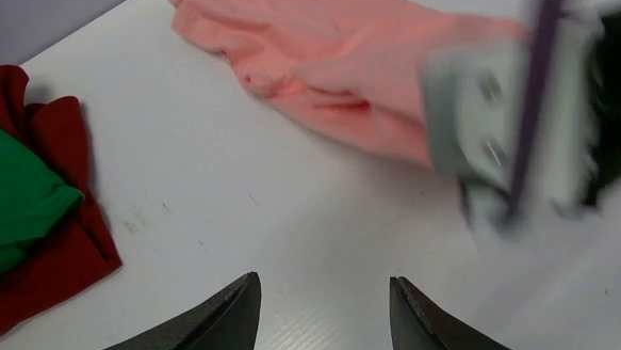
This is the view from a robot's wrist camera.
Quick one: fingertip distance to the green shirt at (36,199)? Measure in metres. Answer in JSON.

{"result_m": 0.336}

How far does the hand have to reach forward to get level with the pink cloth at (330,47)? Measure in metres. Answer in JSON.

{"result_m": 0.343}

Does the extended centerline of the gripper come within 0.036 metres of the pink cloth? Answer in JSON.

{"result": false}

